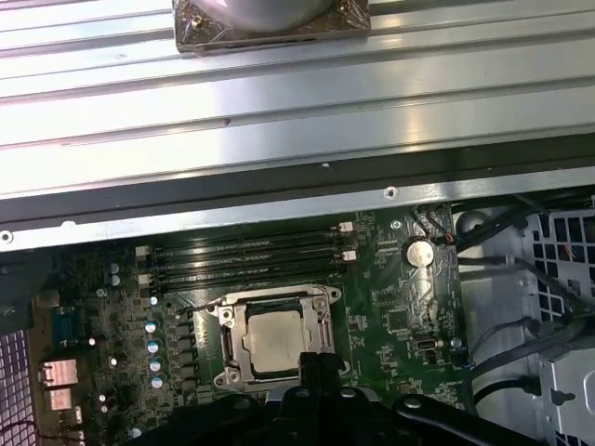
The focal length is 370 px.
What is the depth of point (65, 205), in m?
0.131
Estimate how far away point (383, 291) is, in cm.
28.2
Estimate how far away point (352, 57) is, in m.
0.310
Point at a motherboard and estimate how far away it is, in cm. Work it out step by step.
Position in the image: (170, 321)
Edge pixels: (52, 349), (461, 302)
Apparent size = sqrt((461 - 52)^2 + (349 - 302)^2) = 412 px
Actual size ≈ 30.9 cm
Distance = focal length * actual size / apparent size = 370 * 30.9 / 412 = 27.8 cm
